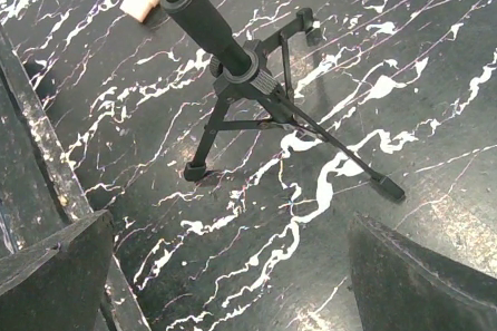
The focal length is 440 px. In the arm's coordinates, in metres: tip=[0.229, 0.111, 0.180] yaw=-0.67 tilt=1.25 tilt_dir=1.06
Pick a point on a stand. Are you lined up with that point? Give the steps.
Stand: pixel (237, 66)
Where the gripper would land if it went straight down: (337, 272)
Error right in the image ~ -0.024 m
Error up in the image ~ 0.102 m
Image right, in the arm's axes = (cos(yaw), sin(yaw)) = (cos(-0.67), sin(-0.67)) = (0.784, -0.621)
Image up, in the arm's axes = (-sin(yaw), cos(yaw)) = (0.621, 0.784)
Move = error right * image right + error up * image up = -0.024 * (0.784, -0.621) + 0.102 * (0.621, 0.784) = (0.045, 0.095) m
New position = tip + move = (0.229, 0.111) + (0.045, 0.095) = (0.274, 0.206) m
Length of the move = sqrt(0.045**2 + 0.095**2) = 0.105 m
Lined up (within 0.02 m)? 0.105 >= 0.02, so no
